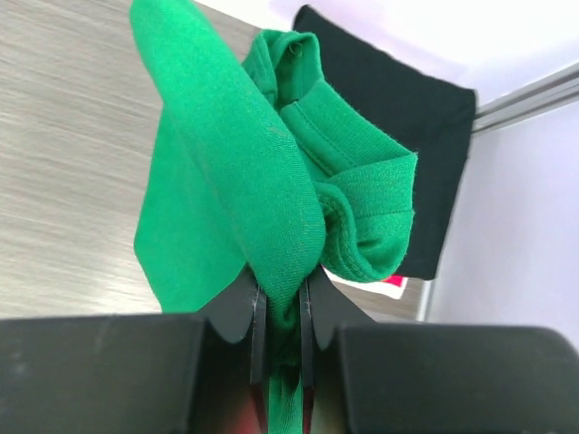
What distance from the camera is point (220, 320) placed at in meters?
0.079

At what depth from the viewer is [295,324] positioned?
0.352ft

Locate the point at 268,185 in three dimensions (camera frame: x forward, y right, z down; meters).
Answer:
(0.121, -0.006, -0.010)

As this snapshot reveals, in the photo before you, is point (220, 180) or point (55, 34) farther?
point (55, 34)

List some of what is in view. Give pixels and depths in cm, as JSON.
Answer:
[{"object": "black shirt", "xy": [411, 111], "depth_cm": 43.6}]

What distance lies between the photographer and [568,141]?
1.464ft

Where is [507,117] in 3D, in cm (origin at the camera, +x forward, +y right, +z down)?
(53.4, 30.6, -13.9)

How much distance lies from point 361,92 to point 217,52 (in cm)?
29.5

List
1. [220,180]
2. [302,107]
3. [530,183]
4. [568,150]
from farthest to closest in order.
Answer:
[530,183] > [568,150] > [302,107] > [220,180]

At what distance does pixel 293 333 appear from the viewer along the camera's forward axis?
107mm

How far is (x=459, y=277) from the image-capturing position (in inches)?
21.72

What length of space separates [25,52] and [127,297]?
27.9 cm

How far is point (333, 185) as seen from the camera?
0.133 metres

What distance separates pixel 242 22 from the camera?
480 mm

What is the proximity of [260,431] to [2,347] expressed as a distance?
7.1 cm

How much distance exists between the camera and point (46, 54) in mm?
409

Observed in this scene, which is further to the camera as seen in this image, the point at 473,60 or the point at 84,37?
the point at 473,60
